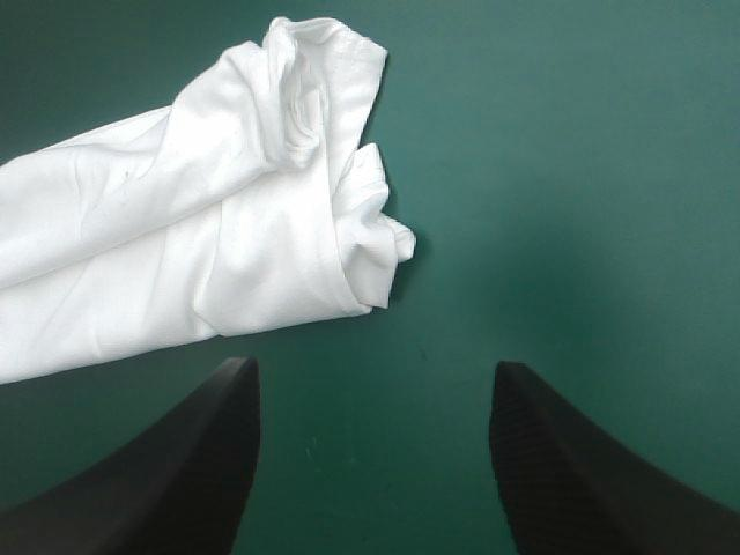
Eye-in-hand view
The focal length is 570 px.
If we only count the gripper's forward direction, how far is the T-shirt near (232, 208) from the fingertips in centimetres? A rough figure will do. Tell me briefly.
Close to 16 centimeters.
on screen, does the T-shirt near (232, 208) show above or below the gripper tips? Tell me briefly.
In the picture, the T-shirt near (232, 208) is above the gripper tips.
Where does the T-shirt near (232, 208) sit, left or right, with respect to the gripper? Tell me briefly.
Left for the T-shirt near (232, 208).
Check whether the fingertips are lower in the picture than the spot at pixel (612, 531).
No.
